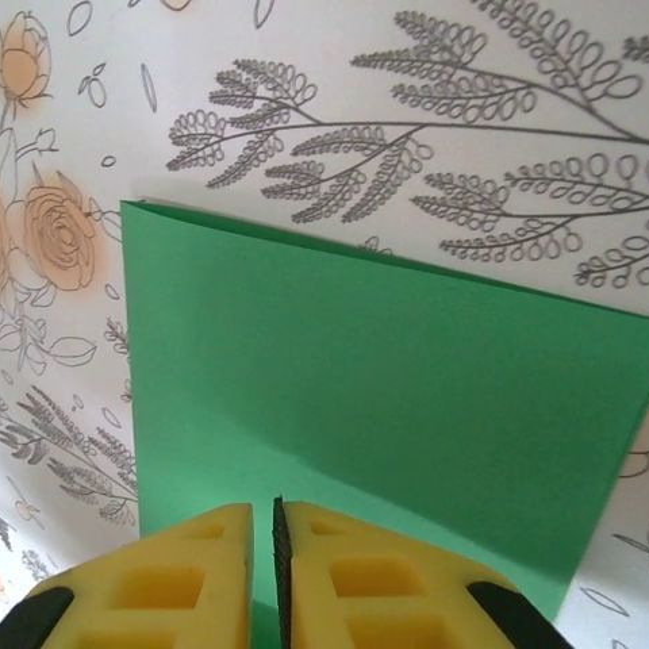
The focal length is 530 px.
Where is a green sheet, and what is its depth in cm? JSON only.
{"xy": [460, 411], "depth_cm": 8.5}
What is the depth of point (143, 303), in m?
0.12
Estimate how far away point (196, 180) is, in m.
0.10
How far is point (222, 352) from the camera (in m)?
0.11
